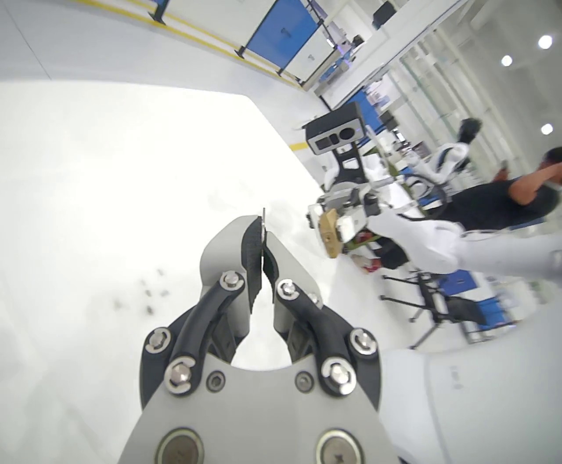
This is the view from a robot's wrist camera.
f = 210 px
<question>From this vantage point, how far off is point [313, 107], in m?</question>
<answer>It's roughly 4.515 m from the lens.</answer>
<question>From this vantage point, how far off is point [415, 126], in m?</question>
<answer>It's roughly 4.550 m from the lens.</answer>
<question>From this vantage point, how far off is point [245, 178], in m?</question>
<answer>It's roughly 0.478 m from the lens.</answer>
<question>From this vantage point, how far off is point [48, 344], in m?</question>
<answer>It's roughly 0.161 m from the lens.</answer>
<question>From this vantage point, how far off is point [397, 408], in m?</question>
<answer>It's roughly 0.303 m from the lens.</answer>
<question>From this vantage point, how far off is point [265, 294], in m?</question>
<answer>It's roughly 0.358 m from the lens.</answer>
